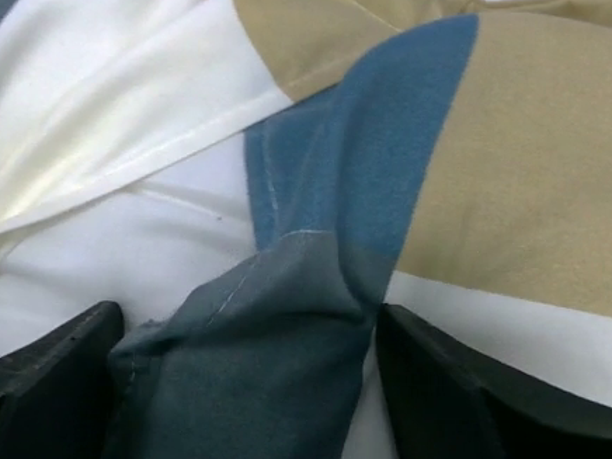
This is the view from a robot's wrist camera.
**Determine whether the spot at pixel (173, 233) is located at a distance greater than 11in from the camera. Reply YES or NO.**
NO

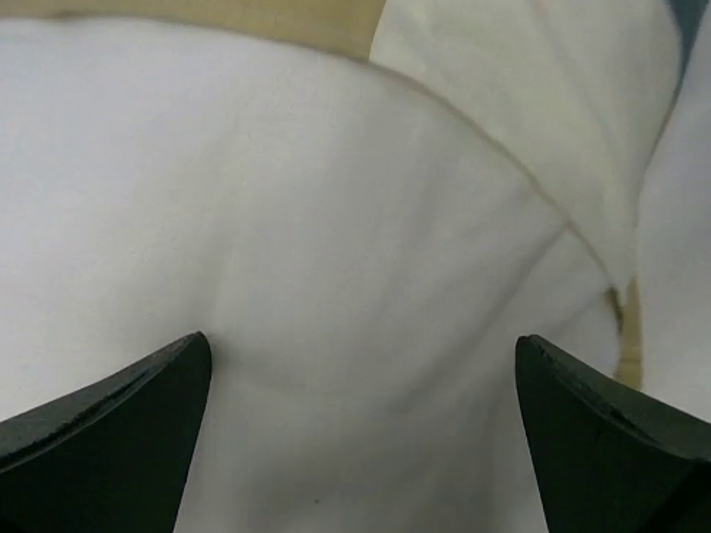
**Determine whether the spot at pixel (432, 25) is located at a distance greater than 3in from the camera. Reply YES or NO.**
YES

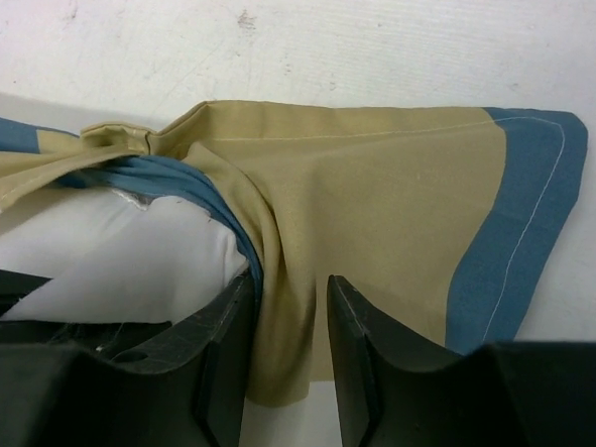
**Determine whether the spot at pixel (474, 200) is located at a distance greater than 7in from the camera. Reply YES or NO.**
YES

